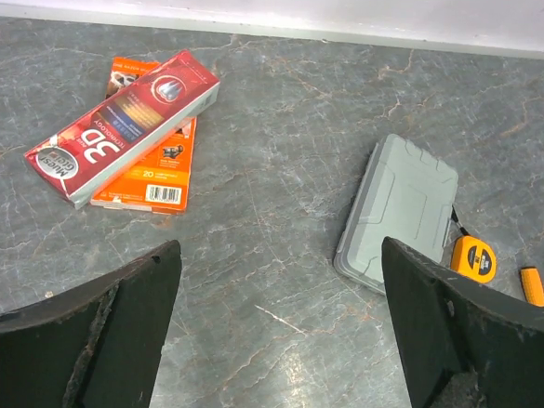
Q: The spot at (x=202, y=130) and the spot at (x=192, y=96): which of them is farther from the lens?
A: the spot at (x=202, y=130)
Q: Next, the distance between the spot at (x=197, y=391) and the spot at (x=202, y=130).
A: 11.4 in
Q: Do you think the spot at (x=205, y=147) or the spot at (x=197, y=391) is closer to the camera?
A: the spot at (x=197, y=391)
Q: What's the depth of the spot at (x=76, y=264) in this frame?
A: 14.5 in
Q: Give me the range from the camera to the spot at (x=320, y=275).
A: 17.0 in
